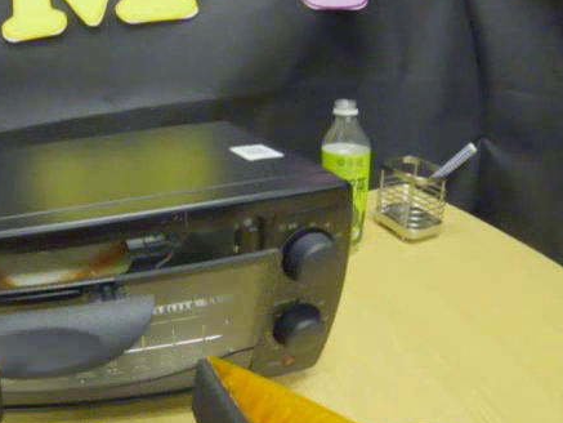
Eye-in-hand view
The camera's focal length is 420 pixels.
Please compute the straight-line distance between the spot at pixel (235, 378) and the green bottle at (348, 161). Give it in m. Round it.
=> 0.42 m
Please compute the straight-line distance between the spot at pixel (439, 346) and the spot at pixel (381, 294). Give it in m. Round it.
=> 0.10 m
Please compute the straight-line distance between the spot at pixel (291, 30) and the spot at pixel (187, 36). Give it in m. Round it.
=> 0.23 m
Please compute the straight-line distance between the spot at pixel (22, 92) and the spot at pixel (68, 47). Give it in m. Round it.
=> 0.13 m
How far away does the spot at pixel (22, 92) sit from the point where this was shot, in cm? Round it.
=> 63 cm
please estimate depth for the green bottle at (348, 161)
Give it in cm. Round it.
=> 53 cm
